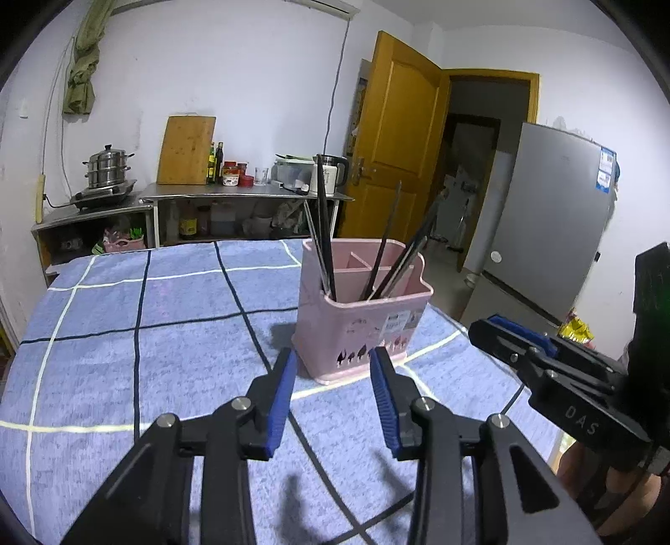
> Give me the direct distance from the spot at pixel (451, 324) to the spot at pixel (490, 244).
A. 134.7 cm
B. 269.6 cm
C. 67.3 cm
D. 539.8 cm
B
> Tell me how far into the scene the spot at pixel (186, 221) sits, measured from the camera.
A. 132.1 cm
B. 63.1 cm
A
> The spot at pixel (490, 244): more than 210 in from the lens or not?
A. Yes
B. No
B
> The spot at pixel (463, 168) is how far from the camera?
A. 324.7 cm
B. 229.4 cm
A
